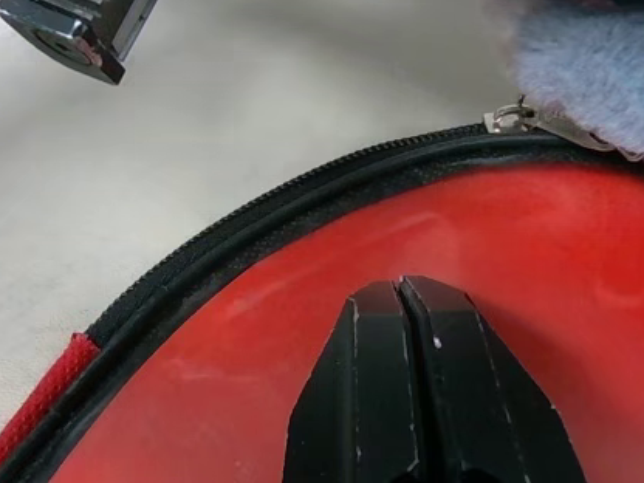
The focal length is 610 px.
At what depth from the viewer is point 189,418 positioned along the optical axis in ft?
0.336

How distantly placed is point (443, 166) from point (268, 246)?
0.037 metres

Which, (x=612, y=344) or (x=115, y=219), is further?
(x=115, y=219)

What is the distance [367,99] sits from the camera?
160 mm

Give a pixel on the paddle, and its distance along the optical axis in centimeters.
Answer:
(457, 251), 10.9 centimeters

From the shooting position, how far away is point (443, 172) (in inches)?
4.65

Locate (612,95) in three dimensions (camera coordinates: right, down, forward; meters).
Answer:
(0.048, -0.024, 0.100)

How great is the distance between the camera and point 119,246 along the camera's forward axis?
0.149 m

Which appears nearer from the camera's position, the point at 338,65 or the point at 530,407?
the point at 530,407

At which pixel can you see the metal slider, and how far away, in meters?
(513, 116), 0.120 meters

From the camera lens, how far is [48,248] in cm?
15.1

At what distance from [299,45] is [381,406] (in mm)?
131

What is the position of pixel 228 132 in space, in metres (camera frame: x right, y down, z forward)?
(-0.025, -0.029, 0.164)

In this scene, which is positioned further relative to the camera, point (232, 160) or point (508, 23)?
point (232, 160)

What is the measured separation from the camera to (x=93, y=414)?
105 mm

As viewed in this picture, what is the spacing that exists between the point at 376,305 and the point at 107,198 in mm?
98

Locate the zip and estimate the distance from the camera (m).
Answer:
(253, 211), 0.120 m

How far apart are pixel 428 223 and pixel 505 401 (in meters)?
0.050

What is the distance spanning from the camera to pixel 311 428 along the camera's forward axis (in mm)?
67

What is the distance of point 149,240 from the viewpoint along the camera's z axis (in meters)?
0.148
